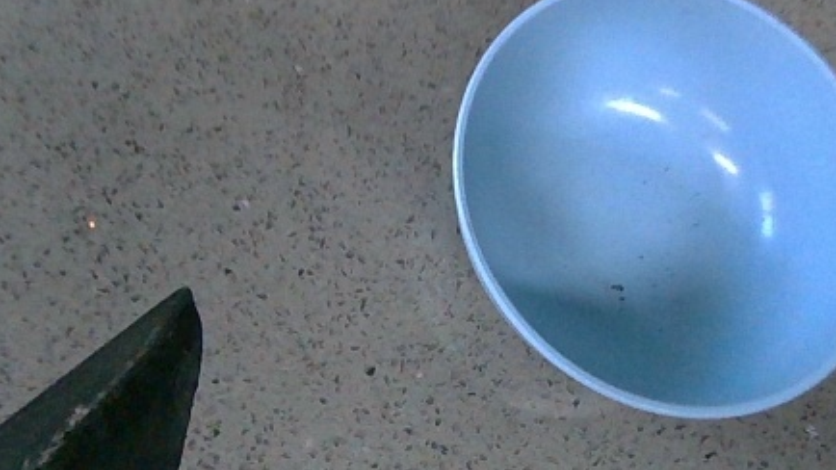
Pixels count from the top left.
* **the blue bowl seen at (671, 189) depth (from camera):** 279 millimetres
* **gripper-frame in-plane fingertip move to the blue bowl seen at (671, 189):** right by 74 millimetres; down by 80 millimetres
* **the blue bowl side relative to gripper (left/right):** right
